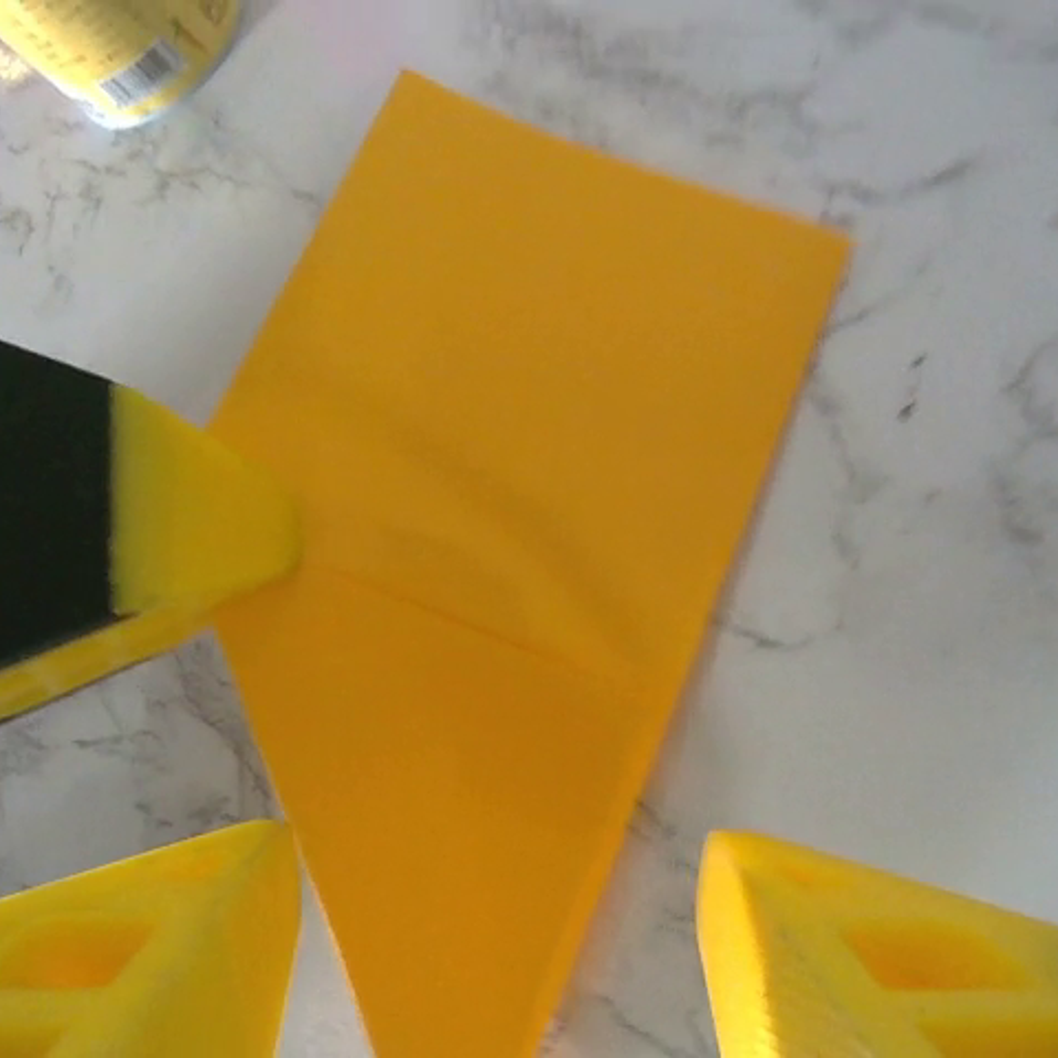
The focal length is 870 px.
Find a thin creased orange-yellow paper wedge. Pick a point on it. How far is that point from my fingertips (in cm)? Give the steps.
Where the fingertips would meet: at (501, 871), depth ≈ 9.3 cm
Thin creased orange-yellow paper wedge: at (519, 384), depth ≈ 18.5 cm
Ahead = object depth − fingertip depth = 18.5 − 9.3 = 9.2 cm
Right of the fingertips ≈ 0.4 cm
Down from the fingertips ≈ -6.8 cm
Straight-line distance = √(ahead² + right² + down²) = √(9.2² + 0.4² + (-6.8)²) = 11.4 cm
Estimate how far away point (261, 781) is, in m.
0.195
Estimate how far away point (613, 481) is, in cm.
17.5
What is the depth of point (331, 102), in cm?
25.0
